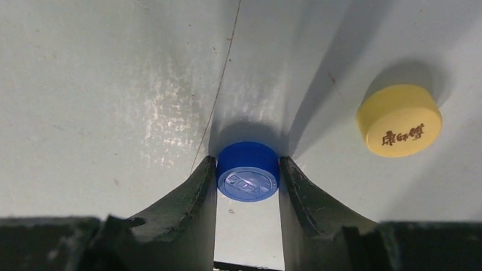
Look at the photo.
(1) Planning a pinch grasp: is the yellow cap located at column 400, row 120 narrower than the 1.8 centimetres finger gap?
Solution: no
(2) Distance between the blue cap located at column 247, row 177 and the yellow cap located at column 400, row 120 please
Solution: about 6.5 centimetres
